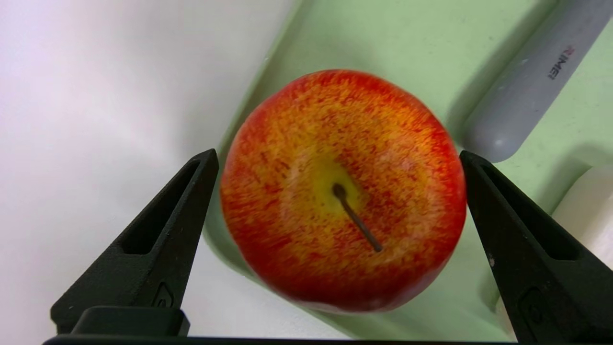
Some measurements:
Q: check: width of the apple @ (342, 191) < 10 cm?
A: yes
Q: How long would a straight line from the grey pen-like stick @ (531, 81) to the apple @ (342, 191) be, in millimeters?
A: 94 mm
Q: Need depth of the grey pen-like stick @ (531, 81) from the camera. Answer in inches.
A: 4.8 in
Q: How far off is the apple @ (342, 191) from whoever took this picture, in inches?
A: 3.5 in
